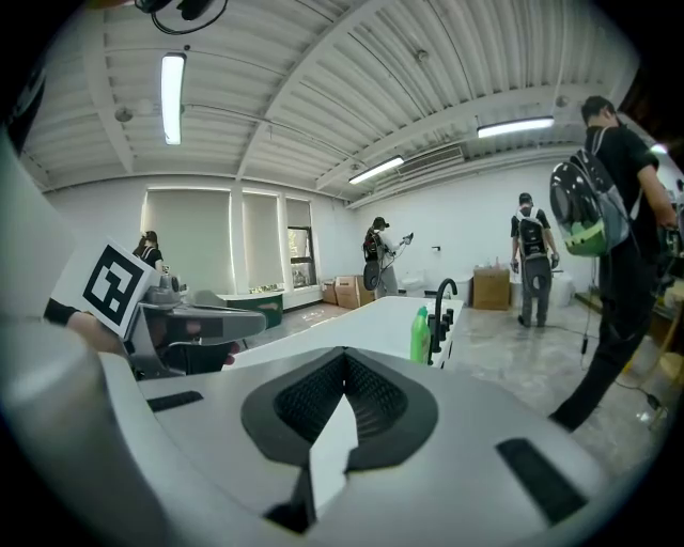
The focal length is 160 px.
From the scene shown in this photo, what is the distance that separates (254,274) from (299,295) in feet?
3.33

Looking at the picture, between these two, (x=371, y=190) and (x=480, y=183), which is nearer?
(x=480, y=183)

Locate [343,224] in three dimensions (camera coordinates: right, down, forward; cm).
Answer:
(-0.8, -126.5, 424.2)

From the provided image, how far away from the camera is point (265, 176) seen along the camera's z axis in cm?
257.6

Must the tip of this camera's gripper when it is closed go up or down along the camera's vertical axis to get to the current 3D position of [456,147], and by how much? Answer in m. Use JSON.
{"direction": "up", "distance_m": 2.043}

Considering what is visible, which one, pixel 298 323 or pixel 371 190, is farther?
pixel 371 190

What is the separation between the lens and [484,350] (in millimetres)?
1114

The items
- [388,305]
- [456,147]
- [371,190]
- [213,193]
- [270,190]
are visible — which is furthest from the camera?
[371,190]

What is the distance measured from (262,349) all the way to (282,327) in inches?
69.94

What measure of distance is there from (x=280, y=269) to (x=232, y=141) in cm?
239.9

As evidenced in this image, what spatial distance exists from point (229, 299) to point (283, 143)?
7.819 ft

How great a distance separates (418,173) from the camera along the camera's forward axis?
8.871 ft

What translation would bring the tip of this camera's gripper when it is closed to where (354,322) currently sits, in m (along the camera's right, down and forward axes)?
(0.085, 0.328, 1.069)

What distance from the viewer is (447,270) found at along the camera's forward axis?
9.907ft

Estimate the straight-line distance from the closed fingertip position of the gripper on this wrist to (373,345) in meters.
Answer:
1.35

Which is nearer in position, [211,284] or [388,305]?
[388,305]

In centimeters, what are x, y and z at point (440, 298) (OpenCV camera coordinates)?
(36.7, 10.2, 55.0)

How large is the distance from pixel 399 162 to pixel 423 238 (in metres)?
1.72

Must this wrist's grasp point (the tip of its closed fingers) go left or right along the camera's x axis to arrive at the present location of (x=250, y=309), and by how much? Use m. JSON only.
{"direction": "left", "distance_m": 1.331}

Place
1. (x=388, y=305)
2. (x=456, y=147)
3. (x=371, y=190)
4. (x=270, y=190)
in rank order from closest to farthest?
(x=388, y=305) → (x=456, y=147) → (x=270, y=190) → (x=371, y=190)

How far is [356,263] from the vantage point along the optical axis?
4.49 metres

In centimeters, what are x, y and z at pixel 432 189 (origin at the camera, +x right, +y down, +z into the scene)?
(191.9, -178.3, 301.5)

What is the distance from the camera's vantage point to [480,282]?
6.705 ft

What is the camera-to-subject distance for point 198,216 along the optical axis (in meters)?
2.12

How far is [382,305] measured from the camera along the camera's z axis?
56.53 inches

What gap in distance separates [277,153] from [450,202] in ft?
11.05

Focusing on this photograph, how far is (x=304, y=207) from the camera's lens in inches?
141.50
